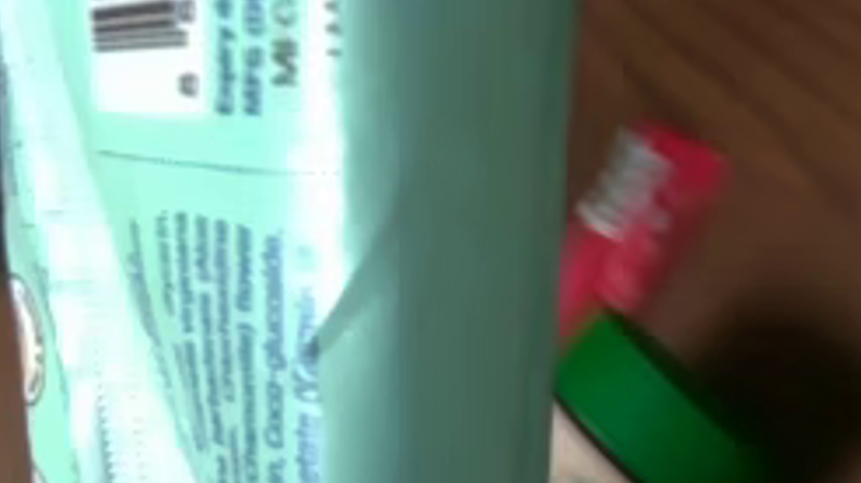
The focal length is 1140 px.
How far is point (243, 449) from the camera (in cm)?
7.2
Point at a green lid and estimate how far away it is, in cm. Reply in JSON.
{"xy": [684, 453], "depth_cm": 27.8}
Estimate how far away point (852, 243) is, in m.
0.323
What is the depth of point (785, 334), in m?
0.328
